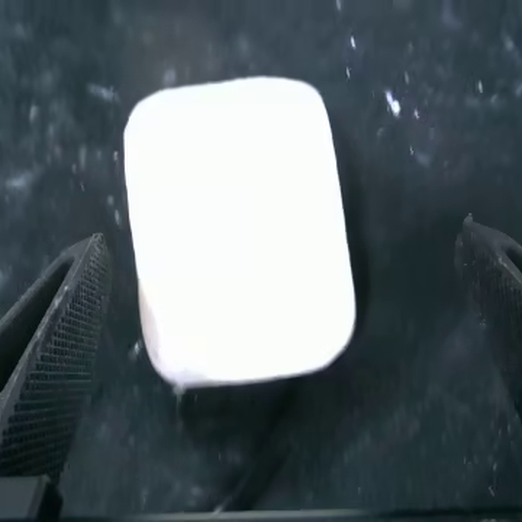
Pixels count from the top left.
**Tell me if the white block @ (x=237, y=232) would slide into a 9.8cm opening without touching the sides. Format: JSON**
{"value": true}

**Please tell me how long the white block @ (x=237, y=232) is. [centimeters] Format: JSON**
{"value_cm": 8.9}

